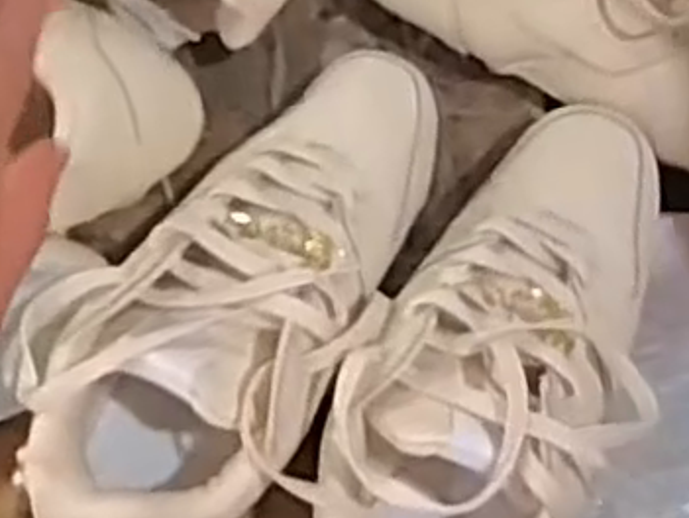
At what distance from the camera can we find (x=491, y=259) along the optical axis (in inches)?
20.01

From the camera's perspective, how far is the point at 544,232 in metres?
0.52

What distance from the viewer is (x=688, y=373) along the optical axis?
22.62 inches

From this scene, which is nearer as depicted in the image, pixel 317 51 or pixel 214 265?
pixel 214 265

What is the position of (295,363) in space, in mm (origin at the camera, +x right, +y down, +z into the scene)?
(-18, 39, 473)

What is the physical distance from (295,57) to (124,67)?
11.6cm

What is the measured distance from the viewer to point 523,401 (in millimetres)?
452

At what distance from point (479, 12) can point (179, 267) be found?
0.18 meters

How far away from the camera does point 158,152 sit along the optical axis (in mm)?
527

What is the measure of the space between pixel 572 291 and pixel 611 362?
0.03 meters

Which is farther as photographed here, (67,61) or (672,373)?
(672,373)

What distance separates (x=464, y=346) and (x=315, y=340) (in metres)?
0.06

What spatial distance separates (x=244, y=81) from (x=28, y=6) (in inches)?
10.41

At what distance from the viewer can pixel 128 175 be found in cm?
51.9

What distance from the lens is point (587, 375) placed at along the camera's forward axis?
494 millimetres

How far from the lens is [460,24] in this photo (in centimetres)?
57.3

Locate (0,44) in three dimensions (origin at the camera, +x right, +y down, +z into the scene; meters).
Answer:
(-0.091, -0.057, 0.343)

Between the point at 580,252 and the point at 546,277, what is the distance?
2.3 cm

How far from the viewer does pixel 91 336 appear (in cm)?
48.9

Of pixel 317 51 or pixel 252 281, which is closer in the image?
pixel 252 281

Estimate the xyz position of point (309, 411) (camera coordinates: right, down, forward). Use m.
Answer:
(-0.013, 0.057, 0.481)
